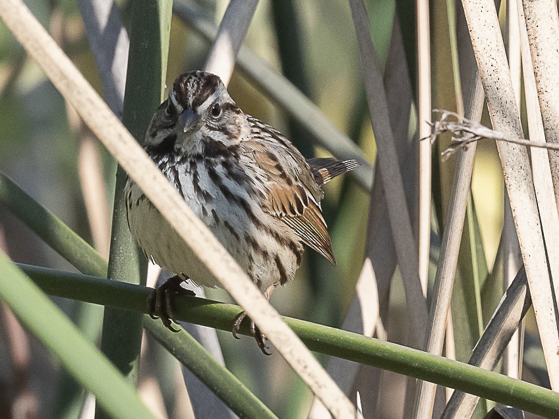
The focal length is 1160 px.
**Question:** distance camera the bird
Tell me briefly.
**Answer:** It's 39.5 cm away.

